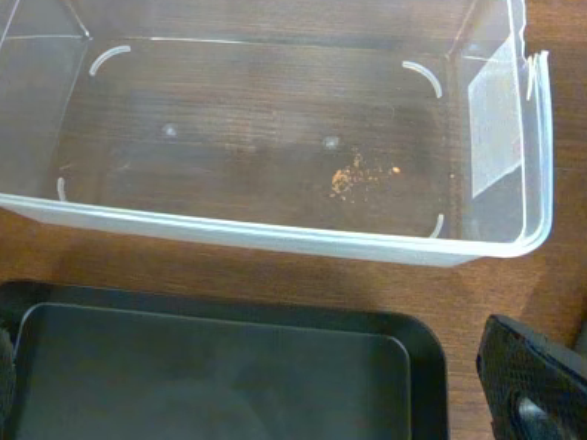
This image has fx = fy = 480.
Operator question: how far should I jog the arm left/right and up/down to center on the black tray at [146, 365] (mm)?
65 mm to the left, then 166 mm down
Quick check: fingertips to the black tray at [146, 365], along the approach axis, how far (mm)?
About 145 mm
